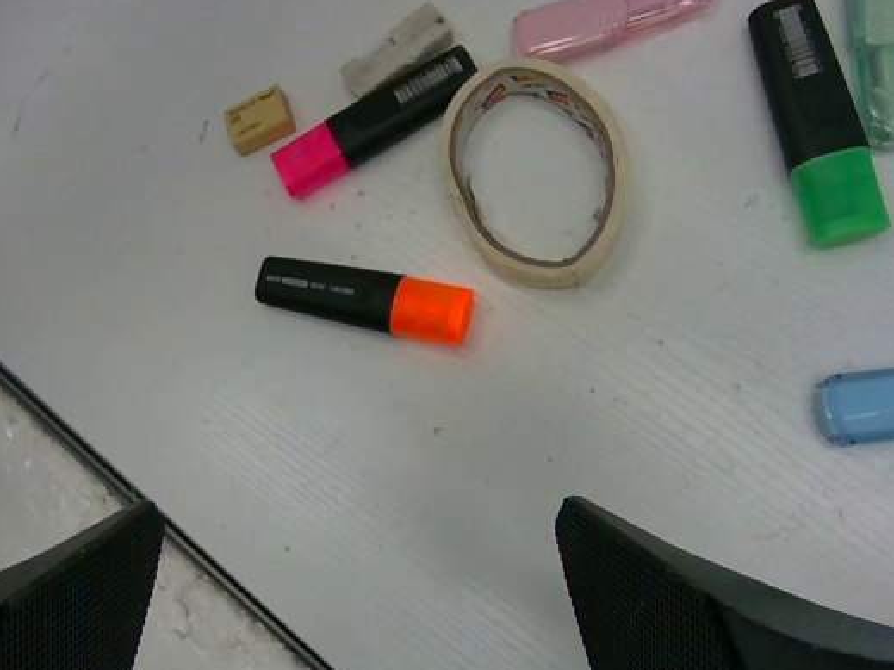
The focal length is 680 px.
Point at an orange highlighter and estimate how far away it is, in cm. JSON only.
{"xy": [362, 300], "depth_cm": 30.7}
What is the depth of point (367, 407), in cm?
31.6
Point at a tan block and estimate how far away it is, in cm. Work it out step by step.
Pixel: (259, 119)
Edge pixels: (227, 137), (290, 105)
Span in the image = √((290 − 227)² + (137 − 105)²) = 71 px
True span ≈ 3.6 cm
Distance = focal length × true span ÷ span in the image = 680 × 3.6 ÷ 71 = 34.5 cm
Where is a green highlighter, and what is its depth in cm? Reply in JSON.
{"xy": [817, 114], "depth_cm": 25.8}
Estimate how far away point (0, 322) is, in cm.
39.2
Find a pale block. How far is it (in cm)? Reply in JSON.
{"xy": [398, 45], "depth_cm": 32.2}
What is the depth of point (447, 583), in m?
0.295
